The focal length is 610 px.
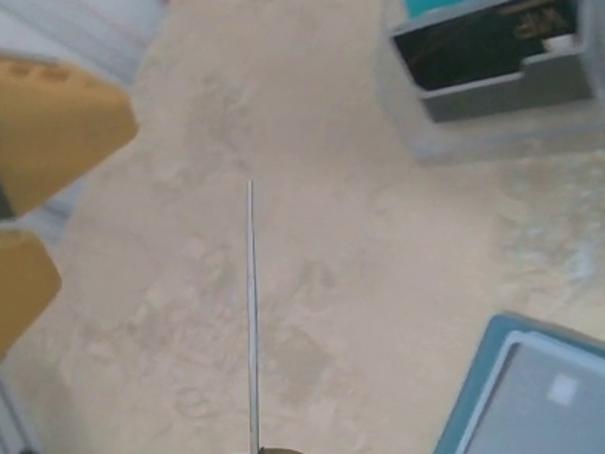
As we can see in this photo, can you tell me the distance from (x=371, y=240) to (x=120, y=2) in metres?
0.512

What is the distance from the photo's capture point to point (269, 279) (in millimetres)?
394

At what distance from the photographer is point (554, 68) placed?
0.853ft

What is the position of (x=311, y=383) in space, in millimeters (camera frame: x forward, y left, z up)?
(337, -4, -87)

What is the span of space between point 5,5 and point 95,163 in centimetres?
52.9

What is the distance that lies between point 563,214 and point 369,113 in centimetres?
14.7

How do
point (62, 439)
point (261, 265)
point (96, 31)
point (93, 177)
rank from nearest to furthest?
point (261, 265)
point (62, 439)
point (93, 177)
point (96, 31)

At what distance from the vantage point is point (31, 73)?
0.202 m

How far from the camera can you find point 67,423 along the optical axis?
0.508 m

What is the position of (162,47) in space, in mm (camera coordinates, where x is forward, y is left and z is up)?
(648, 149, 190)

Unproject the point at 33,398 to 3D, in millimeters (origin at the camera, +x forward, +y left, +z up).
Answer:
(570, 264, -169)

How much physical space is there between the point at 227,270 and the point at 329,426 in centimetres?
14.9

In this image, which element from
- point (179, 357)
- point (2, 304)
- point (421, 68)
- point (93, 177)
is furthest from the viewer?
point (93, 177)

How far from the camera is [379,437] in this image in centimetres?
29.5

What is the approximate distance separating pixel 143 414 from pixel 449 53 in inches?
12.58

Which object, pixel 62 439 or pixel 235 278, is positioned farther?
pixel 62 439

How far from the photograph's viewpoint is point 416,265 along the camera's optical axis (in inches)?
12.55

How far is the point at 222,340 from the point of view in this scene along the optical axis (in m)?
0.405

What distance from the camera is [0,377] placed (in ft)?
2.125

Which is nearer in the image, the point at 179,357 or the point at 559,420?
the point at 559,420

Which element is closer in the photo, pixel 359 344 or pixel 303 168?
pixel 359 344

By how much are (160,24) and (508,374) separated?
557 millimetres

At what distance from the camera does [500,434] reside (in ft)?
0.819
